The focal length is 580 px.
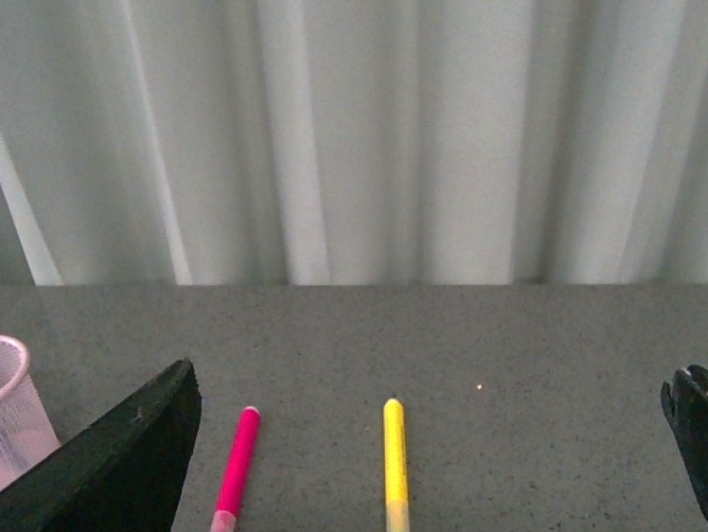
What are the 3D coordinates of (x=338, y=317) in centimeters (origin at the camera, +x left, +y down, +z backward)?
(1.6, 5.3, -59.2)

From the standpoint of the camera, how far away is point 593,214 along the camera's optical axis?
0.600m

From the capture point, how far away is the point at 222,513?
0.385m

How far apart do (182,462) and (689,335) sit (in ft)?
1.876

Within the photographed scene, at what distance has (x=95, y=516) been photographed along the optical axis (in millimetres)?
74

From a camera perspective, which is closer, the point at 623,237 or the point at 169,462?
the point at 169,462

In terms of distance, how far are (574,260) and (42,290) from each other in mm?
602

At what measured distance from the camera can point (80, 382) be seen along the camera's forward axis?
0.524m

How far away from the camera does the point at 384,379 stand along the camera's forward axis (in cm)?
50.9

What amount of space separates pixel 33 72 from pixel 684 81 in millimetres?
621

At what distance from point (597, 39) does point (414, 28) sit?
0.573 ft

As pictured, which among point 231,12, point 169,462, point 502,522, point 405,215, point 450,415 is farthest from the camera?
point 405,215

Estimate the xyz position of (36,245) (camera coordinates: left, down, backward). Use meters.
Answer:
(0.345, -0.022, -0.636)

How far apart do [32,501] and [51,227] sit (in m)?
0.630

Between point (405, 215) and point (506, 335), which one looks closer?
point (506, 335)

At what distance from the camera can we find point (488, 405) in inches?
18.69

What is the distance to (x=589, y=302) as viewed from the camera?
596mm

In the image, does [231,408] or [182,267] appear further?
[182,267]

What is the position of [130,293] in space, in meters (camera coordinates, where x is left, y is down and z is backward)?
(0.247, 0.030, -0.648)

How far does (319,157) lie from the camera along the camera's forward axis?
0.560m

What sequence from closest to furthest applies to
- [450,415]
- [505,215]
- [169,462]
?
[169,462] → [450,415] → [505,215]

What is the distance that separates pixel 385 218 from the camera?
64.1cm
